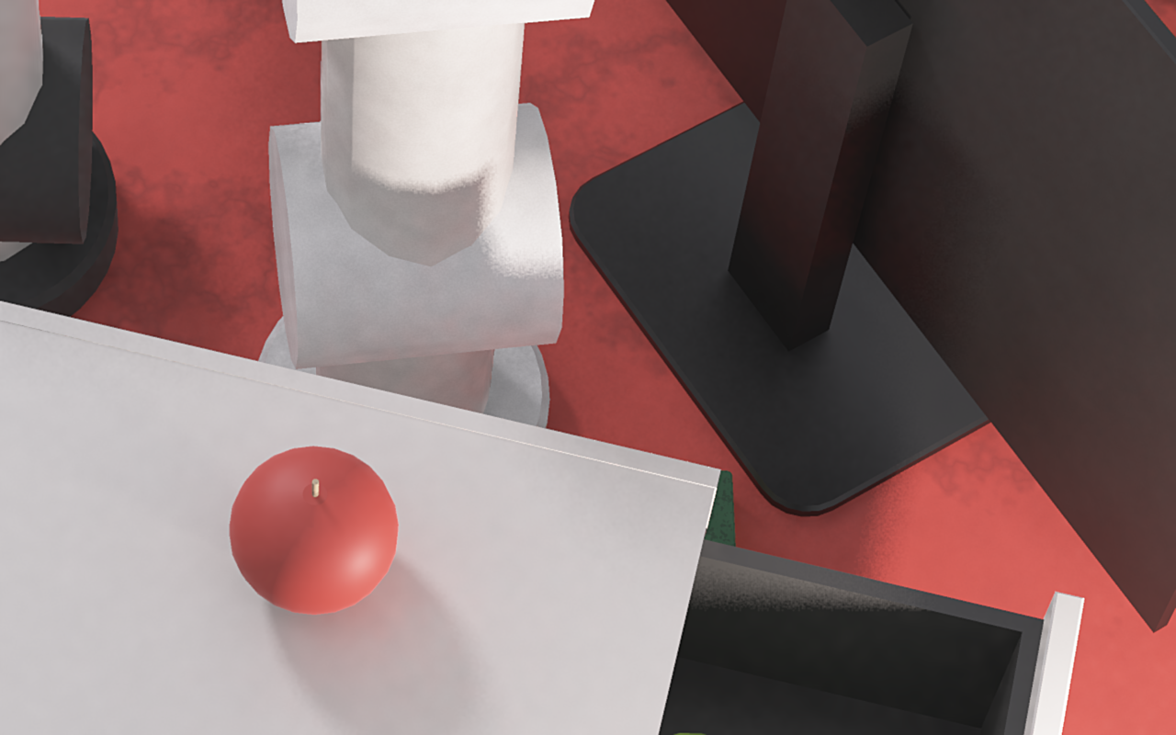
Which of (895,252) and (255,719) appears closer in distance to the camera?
(255,719)

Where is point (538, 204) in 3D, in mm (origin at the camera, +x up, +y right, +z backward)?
(72, -22, -1603)

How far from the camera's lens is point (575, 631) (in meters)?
1.445

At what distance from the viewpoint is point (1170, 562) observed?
162.9cm

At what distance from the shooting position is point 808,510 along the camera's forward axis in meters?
1.787

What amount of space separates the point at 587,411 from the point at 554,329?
0.611ft

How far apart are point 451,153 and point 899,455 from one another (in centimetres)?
36.8

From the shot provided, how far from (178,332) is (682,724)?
0.387m

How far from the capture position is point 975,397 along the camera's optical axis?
172.7cm

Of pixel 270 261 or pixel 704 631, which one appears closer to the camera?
pixel 704 631

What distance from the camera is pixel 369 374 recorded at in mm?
1683

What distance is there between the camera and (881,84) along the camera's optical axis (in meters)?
1.636

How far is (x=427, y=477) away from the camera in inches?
58.01

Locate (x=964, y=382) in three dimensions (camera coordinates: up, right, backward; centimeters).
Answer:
(-0.7, 17.9, -173.0)

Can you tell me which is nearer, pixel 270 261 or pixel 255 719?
pixel 255 719

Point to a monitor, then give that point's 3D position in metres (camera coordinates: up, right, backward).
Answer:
(963, 221), at (0.066, 0.171, -1.653)

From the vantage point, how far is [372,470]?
142.2 centimetres

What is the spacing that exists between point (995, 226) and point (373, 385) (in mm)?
298
